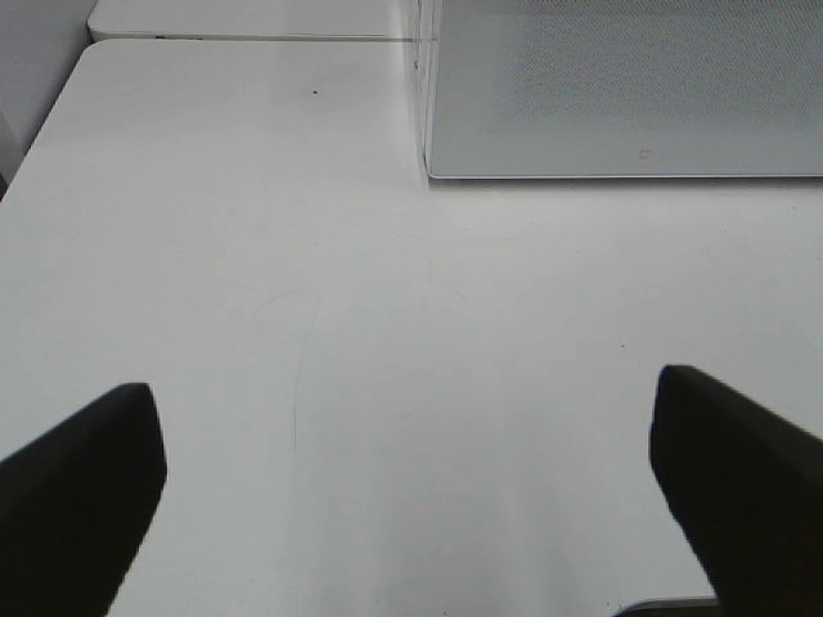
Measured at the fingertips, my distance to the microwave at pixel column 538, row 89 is 15.8 in.
